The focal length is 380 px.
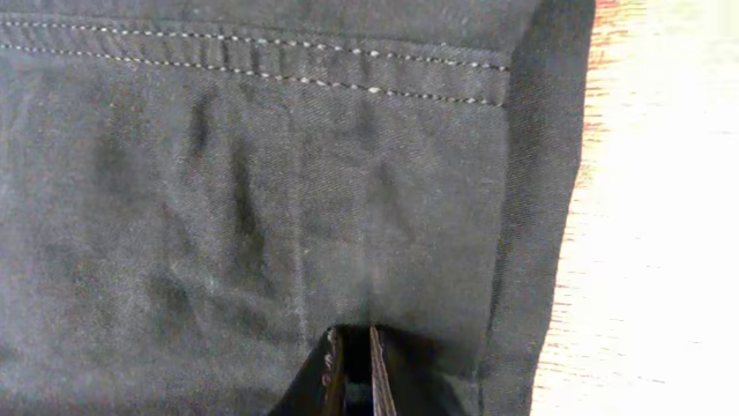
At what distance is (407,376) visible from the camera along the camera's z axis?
67 mm

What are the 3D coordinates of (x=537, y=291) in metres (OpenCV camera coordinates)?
(0.041, 0.020, 0.088)

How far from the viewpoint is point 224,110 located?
0.097 metres

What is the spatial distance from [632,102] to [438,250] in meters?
0.053

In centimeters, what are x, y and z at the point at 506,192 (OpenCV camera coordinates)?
(3.2, -0.3, 8.6)

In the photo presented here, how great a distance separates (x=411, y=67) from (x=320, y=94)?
23 mm

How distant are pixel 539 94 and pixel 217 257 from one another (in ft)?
0.293

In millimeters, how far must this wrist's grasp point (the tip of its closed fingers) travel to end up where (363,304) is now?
10

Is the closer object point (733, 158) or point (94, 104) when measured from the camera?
point (733, 158)

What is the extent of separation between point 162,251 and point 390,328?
66 mm

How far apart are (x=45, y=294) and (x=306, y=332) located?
0.253 ft

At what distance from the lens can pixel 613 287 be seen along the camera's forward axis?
84 millimetres

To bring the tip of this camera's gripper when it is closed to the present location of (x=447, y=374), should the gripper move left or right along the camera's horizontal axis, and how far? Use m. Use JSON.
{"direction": "right", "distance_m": 0.020}

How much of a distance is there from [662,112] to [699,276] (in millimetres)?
36

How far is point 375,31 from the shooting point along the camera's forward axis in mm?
87

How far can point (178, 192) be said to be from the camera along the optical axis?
10.0 centimetres

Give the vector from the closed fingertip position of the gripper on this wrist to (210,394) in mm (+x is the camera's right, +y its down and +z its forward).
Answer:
(-43, 18, 10)

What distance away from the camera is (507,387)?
3.58 inches

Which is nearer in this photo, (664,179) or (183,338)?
(664,179)

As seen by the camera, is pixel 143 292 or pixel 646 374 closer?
pixel 646 374

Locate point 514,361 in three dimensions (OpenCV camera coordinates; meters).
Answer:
(0.036, 0.037, 0.090)

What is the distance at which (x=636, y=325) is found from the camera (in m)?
0.083

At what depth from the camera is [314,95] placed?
92 mm

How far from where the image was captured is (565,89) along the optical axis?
3.28 inches
